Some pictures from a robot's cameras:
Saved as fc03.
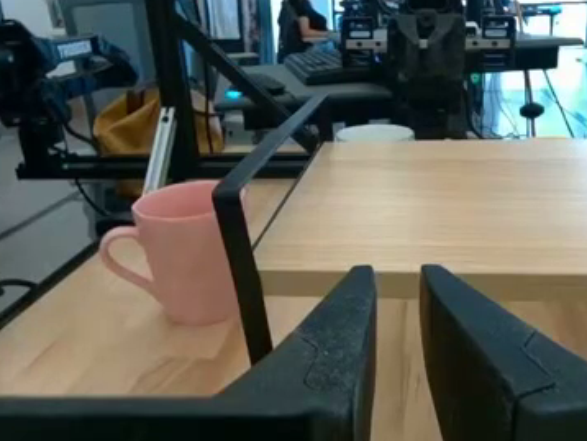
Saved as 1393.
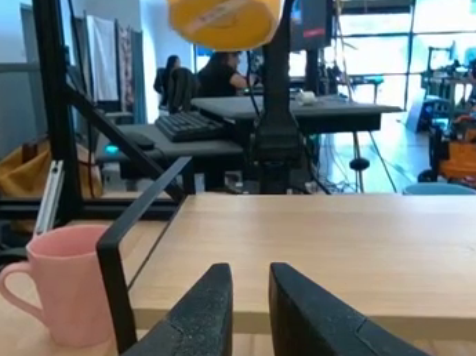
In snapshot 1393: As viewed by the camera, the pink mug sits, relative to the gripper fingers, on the left.
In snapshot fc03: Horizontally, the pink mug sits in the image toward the left.
